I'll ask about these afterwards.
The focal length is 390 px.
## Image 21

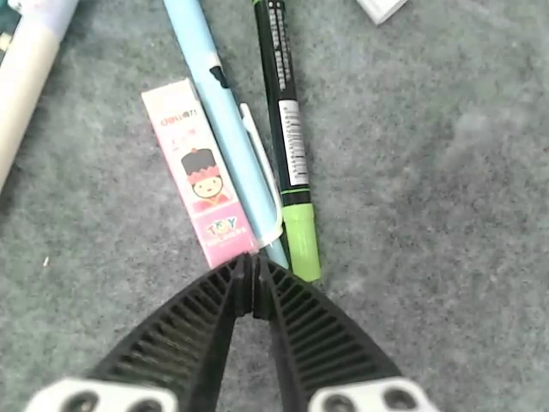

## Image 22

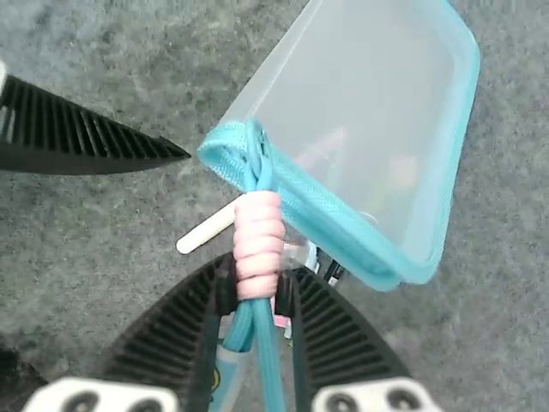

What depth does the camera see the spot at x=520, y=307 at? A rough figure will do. 32 centimeters.
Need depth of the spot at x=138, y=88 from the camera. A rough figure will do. 26 centimeters.
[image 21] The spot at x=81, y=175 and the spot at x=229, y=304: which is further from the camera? The spot at x=81, y=175.
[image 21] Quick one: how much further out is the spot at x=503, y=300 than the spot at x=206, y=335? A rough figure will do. 5 centimeters.
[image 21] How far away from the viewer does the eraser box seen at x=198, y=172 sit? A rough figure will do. 12 centimeters.
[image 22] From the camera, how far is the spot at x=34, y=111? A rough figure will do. 11 centimeters.
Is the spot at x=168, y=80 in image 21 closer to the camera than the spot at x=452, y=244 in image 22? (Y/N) Y.
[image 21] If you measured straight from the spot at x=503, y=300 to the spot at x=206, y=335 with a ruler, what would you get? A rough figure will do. 11 centimeters.
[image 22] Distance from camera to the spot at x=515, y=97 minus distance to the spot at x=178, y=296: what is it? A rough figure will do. 20 centimeters.
